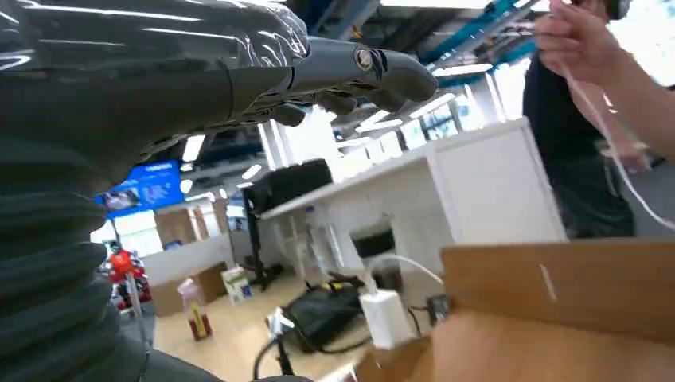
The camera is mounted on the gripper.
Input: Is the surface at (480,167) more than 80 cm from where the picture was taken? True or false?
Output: false
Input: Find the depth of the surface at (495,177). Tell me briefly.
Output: Estimated at 42.5 cm.
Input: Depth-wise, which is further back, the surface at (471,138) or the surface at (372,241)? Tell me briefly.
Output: The surface at (372,241) is further away.
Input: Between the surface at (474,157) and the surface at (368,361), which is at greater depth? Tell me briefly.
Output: The surface at (474,157) is the more distant one.
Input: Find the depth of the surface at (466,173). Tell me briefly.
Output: That's 40.5 cm.
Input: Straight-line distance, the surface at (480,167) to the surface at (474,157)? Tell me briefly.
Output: The distance is about 1.5 cm.
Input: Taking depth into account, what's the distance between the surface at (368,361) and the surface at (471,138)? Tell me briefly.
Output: Roughly 28.6 cm in a straight line.
